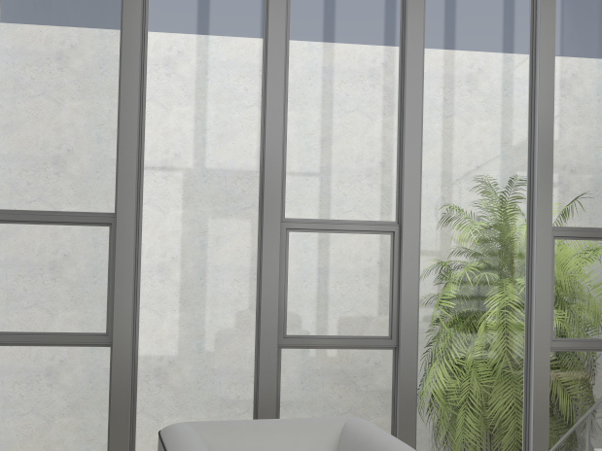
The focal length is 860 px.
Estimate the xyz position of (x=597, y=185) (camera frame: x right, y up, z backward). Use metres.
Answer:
(2.06, 0.28, -5.86)

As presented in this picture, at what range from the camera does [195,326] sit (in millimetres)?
5656

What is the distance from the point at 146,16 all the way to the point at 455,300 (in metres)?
2.76

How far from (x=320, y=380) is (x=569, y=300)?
180 centimetres

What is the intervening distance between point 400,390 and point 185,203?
1857 mm

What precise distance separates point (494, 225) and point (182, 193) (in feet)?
6.88

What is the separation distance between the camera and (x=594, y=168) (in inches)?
231

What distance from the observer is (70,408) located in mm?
5589

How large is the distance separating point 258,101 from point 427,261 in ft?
5.09

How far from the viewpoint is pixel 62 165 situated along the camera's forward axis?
5665 millimetres

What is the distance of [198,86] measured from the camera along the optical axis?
5.74m

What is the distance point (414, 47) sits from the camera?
225 inches

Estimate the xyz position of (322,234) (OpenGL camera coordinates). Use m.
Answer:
(0.14, -0.06, -5.73)

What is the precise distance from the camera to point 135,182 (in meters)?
5.57

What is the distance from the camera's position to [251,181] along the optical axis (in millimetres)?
5726

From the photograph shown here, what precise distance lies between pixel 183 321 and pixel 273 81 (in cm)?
166

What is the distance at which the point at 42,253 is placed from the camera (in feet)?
18.5

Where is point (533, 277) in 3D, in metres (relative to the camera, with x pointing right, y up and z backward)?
(1.57, -0.35, -5.72)
